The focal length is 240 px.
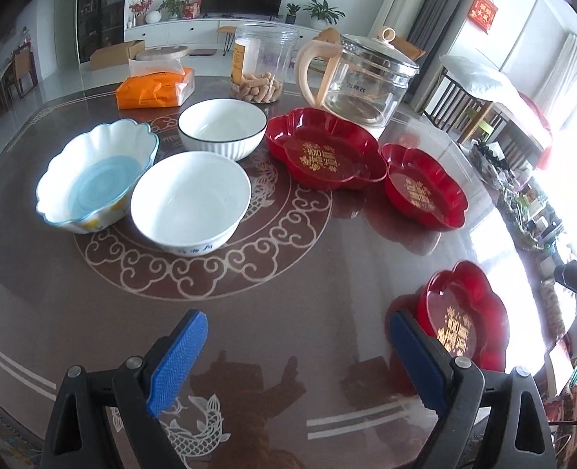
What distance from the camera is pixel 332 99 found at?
399 mm

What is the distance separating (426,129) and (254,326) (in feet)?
2.187

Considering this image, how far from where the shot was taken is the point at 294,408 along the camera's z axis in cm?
16.9

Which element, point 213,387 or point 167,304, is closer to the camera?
point 213,387

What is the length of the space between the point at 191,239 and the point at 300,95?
41.7 centimetres

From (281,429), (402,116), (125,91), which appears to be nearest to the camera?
(281,429)

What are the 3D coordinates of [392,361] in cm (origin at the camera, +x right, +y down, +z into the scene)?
(10.6, 12.9, 20.6)

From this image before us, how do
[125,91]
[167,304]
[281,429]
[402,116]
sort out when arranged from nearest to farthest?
[281,429] → [167,304] → [125,91] → [402,116]

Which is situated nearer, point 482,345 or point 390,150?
point 482,345

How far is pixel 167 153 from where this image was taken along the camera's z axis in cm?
29.9

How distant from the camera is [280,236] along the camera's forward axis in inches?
10.34

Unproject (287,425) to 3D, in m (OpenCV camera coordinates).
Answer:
(-0.003, 0.162, 0.159)

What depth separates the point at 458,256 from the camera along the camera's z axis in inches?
12.22

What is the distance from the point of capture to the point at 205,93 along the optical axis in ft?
1.357

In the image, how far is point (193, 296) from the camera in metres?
0.207

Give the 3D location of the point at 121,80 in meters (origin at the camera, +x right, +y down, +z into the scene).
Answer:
(-1.517, -1.407, 1.444)

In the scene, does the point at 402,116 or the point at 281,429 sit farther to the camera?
the point at 402,116

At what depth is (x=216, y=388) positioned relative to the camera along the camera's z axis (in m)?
0.167

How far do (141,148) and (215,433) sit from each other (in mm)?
323

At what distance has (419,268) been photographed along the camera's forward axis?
0.916ft

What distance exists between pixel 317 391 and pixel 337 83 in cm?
45.8

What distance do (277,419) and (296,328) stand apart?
3.45 inches

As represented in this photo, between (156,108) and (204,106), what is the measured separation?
0.552 ft
